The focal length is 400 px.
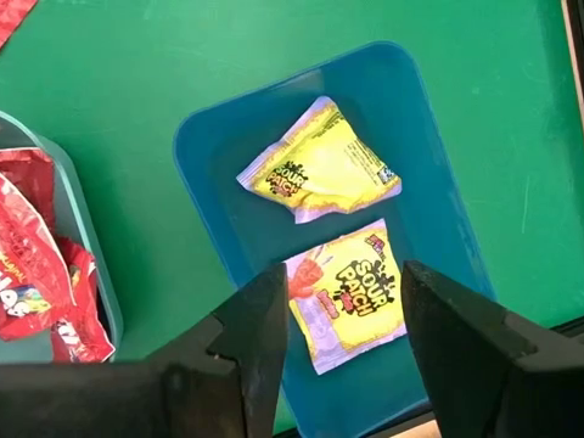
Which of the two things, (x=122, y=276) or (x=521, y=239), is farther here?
(x=521, y=239)

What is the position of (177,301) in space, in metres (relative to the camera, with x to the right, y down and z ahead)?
(-0.072, 0.052, 0.252)

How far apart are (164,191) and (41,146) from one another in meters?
0.074

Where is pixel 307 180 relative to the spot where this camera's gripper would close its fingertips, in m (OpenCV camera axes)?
(-0.005, -0.040, 0.118)

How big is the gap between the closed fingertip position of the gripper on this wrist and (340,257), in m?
0.145

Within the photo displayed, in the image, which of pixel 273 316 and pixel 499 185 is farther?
pixel 499 185

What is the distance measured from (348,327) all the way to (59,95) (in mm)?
225

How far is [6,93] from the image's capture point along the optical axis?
0.227 m

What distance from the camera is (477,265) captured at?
0.208 m

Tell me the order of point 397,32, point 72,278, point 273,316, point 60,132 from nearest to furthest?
1. point 273,316
2. point 72,278
3. point 60,132
4. point 397,32

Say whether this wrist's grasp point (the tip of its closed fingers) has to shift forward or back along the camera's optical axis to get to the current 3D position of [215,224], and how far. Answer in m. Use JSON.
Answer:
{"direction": "forward", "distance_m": 0.111}

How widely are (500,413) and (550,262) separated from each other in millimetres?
278

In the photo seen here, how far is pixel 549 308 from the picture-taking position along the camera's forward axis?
11.49 inches

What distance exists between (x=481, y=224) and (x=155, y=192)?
0.727 ft

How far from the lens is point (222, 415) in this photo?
50 mm

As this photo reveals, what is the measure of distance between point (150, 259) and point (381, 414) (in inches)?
7.28

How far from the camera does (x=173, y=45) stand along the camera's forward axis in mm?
237

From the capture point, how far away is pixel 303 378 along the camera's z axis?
268 millimetres

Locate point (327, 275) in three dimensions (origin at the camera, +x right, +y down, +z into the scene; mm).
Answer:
(23, 36, 252)

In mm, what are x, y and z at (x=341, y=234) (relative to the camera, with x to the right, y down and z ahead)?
(32, 10, 259)

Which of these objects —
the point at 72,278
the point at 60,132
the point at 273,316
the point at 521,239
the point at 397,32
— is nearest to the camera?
the point at 273,316

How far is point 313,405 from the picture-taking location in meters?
0.267

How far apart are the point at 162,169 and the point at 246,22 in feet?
0.340

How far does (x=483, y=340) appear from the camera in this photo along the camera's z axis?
6.5cm

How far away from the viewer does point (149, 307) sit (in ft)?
0.821

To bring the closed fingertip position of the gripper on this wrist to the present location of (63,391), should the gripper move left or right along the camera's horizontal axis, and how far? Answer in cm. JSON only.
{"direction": "left", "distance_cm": 3.4}

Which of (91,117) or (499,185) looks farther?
(499,185)
